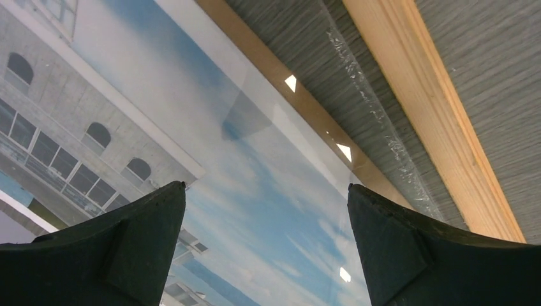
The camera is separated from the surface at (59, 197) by 249 mm.
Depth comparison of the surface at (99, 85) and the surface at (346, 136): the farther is the surface at (99, 85).
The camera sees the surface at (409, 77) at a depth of 121 mm.
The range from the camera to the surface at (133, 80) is 158 mm.
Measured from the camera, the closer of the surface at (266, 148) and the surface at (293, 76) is the surface at (293, 76).
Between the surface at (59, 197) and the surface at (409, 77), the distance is 294 mm.
